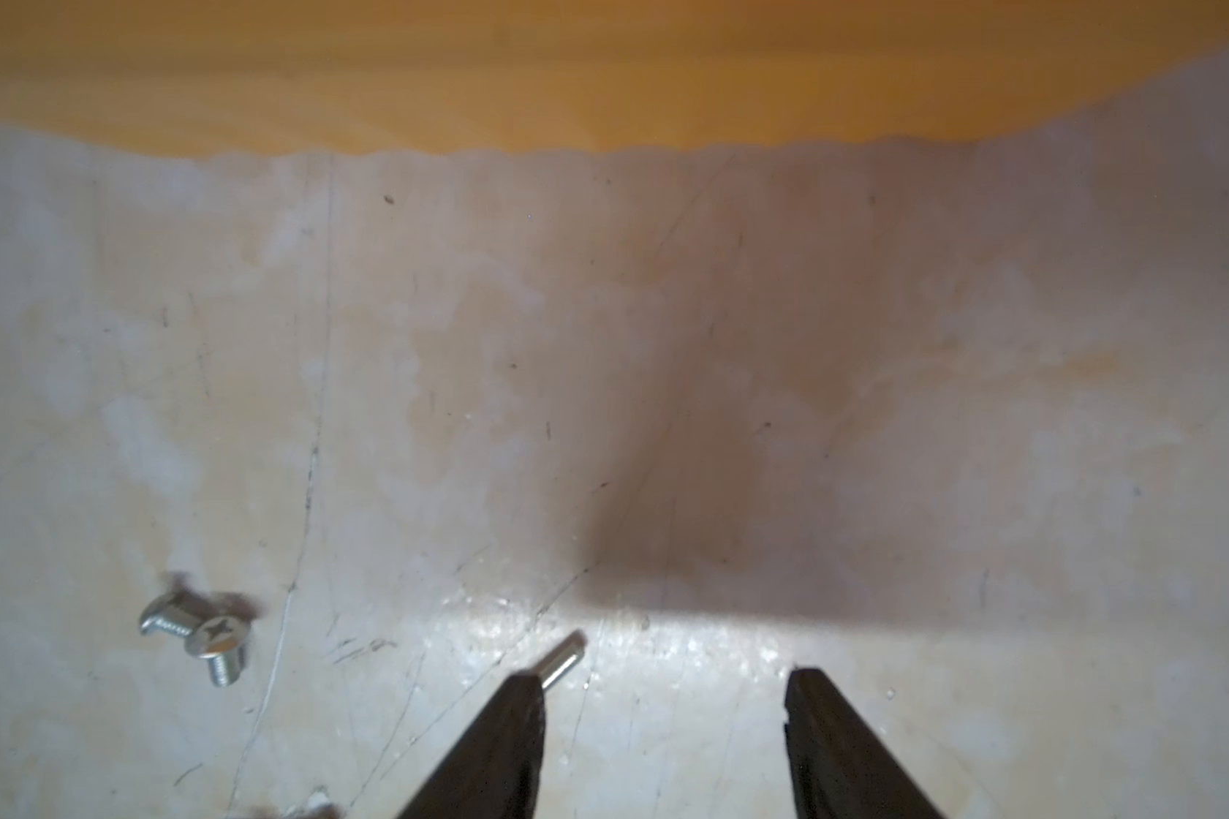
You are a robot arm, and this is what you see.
If you measured the screw near x=217, y=641 with a tape, what would you get along its longest side?
14 millimetres
From this vantage point, how far off is the screw near x=217, y=641?
115 millimetres
